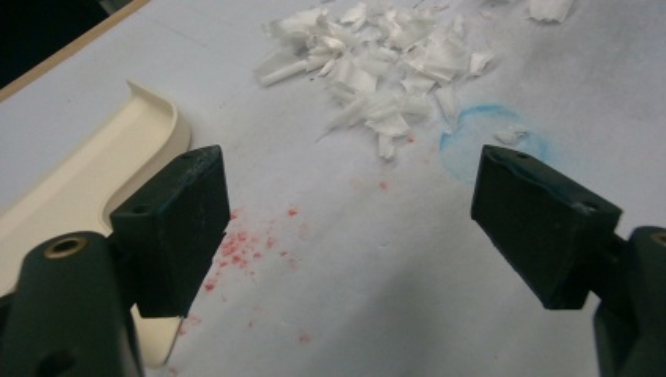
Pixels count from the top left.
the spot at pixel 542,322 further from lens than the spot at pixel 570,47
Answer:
No.
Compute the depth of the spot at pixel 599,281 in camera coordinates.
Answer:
70 millimetres.
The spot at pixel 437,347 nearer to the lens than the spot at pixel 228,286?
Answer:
Yes.
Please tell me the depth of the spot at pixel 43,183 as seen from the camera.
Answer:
228 millimetres.
